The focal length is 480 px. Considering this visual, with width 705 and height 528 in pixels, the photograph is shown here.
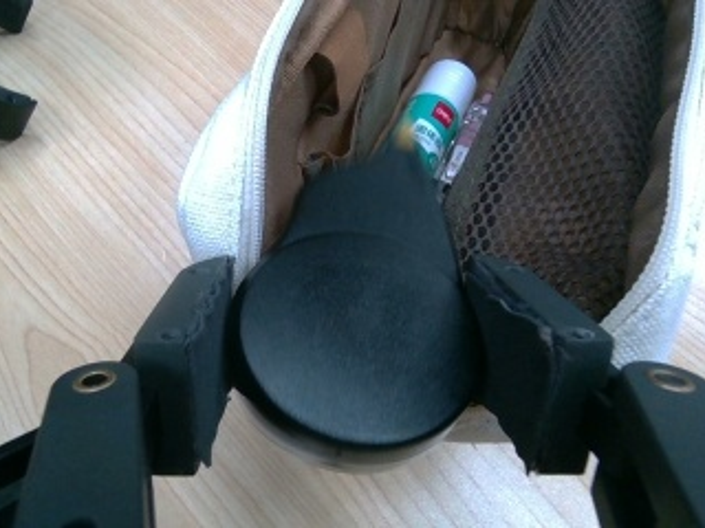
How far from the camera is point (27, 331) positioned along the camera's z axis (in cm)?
17.1

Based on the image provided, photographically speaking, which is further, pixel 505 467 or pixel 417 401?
pixel 505 467

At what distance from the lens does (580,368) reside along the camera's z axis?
70 millimetres

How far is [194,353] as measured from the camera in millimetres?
67

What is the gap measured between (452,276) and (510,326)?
0.017m

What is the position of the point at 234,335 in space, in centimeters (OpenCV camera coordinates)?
(-2.1, 1.3, 8.3)

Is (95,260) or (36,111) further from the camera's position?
(36,111)

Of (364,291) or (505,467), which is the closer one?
(364,291)

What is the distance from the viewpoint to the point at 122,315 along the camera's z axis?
6.98 inches

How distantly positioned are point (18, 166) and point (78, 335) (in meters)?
0.093

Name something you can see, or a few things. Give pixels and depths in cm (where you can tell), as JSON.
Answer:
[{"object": "green-and-white tube", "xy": [439, 104]}, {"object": "black round-ended bottle", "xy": [355, 331], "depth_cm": 8.4}, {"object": "mesh pocket", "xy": [571, 166]}, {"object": "white zip pouch", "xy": [223, 166], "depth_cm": 11.3}]

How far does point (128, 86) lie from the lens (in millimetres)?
233

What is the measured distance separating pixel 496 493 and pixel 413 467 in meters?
0.028

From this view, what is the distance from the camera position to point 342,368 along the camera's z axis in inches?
3.15

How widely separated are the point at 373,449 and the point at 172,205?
0.529ft

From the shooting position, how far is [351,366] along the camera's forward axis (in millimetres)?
80

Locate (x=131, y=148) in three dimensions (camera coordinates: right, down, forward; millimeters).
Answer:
(-104, -54, 215)

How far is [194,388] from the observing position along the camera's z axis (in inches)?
2.63
